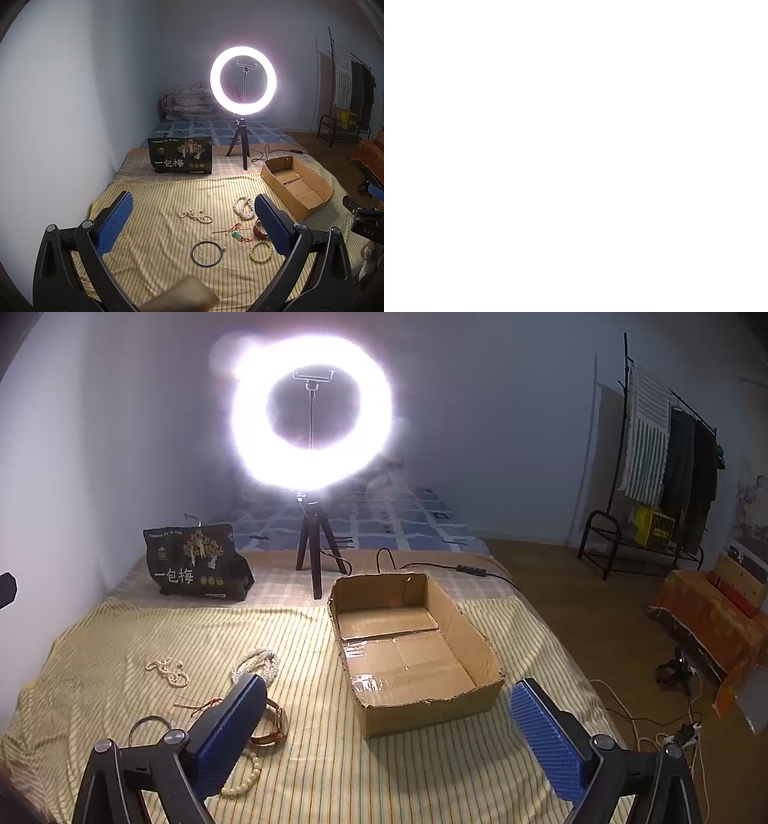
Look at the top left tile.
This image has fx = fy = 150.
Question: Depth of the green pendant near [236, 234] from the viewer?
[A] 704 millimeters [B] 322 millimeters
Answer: B

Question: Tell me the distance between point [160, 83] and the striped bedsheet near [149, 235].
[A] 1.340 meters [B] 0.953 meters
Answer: A

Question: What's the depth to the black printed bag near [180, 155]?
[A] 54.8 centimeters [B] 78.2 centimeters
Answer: A

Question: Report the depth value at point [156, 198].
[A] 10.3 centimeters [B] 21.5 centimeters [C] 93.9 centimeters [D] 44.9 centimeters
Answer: D

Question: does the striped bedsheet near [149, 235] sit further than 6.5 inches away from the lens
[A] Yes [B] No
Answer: A

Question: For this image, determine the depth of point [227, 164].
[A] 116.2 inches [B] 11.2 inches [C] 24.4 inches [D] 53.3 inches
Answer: C

